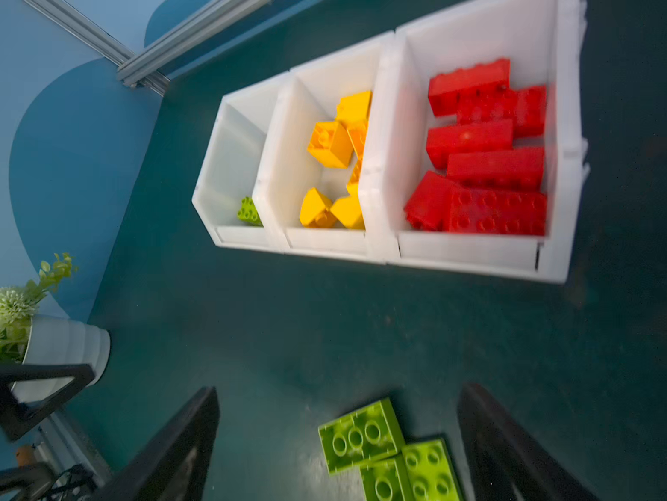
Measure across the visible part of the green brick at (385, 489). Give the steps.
Real span ≈ 3.5 cm
Endpoints: (365, 495), (409, 483)
Apparent span = √((409 - 365)² + (495 - 483)²) = 46 px
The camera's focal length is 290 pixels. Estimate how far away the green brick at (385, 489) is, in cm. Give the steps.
Depth = focal length · real span / apparent span = 290 · 3.5 / 46 = 22.1 cm
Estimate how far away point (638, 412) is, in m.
0.167
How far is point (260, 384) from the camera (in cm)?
32.0
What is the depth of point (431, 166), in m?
0.264
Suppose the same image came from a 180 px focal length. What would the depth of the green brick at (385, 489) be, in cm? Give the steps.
Depth = focal length · real span / apparent span = 180 · 3.5 / 46 = 13.7 cm
